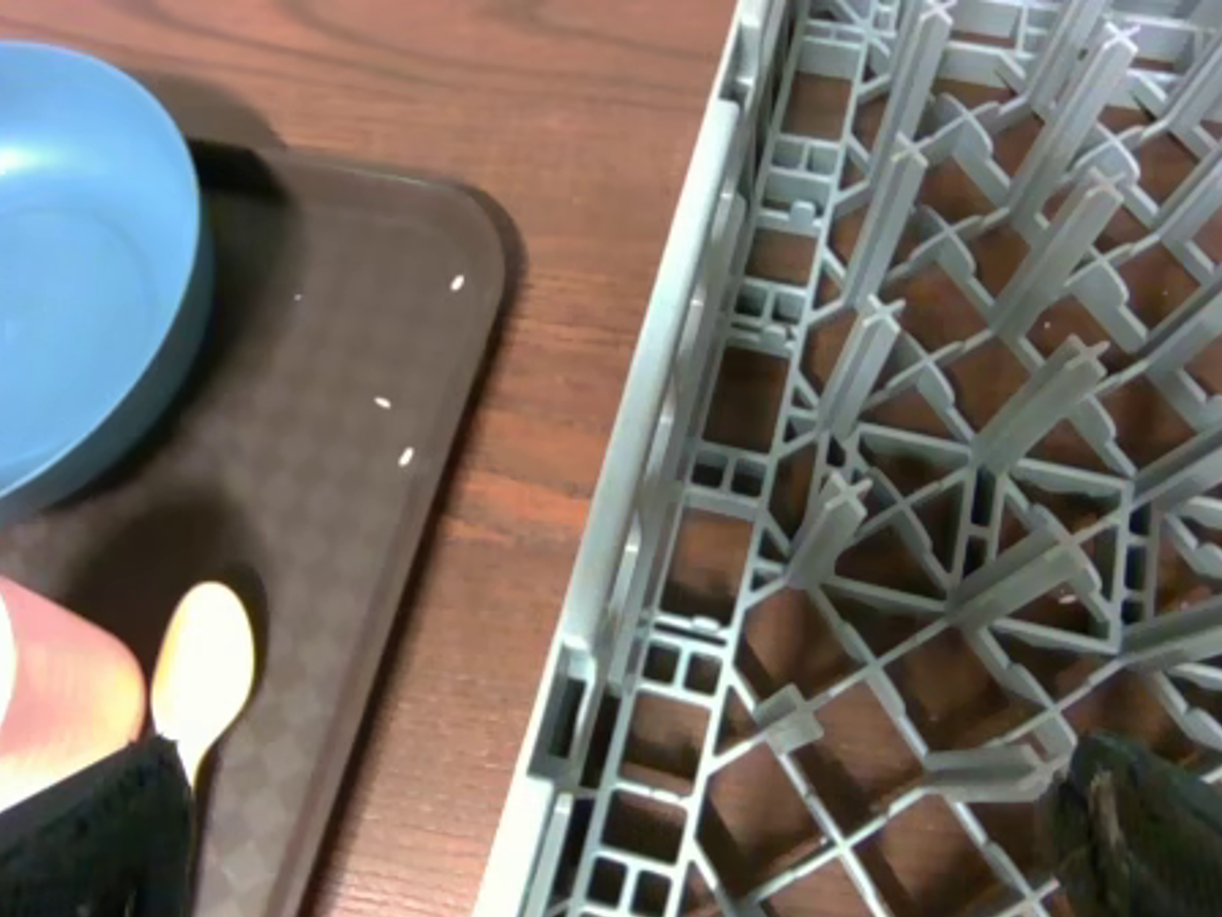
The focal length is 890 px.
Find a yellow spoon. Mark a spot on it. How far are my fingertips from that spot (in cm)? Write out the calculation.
Where the fingertips would meet: pixel (606, 812), depth ≈ 9.5 cm
Yellow spoon: pixel (200, 683), depth ≈ 29.3 cm
Ahead = object depth − fingertip depth = 29.3 − 9.5 = 19.8 cm
Right of the fingertips ≈ -13.5 cm
Down from the fingertips ≈ 3.0 cm
Total distance = √(ahead² + right² + down²) = √(19.8² + (-13.5)² + 3.0²) = 24.2 cm
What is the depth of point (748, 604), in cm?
28.6
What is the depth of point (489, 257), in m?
0.346
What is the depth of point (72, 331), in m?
0.350
